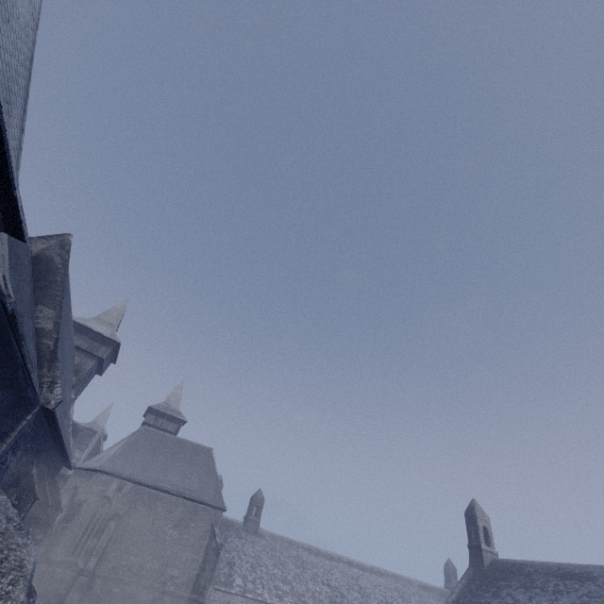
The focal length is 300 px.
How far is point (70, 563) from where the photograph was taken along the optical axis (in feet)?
64.0

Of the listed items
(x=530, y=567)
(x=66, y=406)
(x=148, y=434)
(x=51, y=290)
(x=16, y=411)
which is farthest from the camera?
(x=148, y=434)

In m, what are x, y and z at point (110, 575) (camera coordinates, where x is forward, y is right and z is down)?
(19.80, -12.53, 17.91)

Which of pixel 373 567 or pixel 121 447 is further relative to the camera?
pixel 373 567

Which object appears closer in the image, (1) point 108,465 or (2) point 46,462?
(2) point 46,462

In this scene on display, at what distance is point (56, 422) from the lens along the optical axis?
11.3 m

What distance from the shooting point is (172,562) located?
21.1m

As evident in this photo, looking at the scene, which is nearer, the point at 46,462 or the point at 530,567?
the point at 46,462

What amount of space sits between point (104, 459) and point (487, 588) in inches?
1186

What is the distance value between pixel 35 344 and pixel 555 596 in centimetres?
3071

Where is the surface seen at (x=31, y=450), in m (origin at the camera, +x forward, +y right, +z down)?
(11.65, -10.43, 5.73)

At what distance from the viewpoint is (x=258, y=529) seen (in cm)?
3872

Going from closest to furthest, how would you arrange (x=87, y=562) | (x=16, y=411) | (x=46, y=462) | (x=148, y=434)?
1. (x=16, y=411)
2. (x=46, y=462)
3. (x=87, y=562)
4. (x=148, y=434)

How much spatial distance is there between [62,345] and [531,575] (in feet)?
107

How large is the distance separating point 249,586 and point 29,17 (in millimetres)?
43356

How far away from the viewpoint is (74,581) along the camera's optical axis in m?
19.0

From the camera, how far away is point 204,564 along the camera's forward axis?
21.5 m

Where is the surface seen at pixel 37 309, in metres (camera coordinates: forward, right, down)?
(11.56, -10.14, 0.27)

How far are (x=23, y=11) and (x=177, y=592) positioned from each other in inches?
1142

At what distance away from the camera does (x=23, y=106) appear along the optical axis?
494 cm

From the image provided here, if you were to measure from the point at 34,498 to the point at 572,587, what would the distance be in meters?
29.4

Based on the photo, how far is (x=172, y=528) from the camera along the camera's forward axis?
73.0 feet

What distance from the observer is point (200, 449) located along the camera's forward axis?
2842 cm
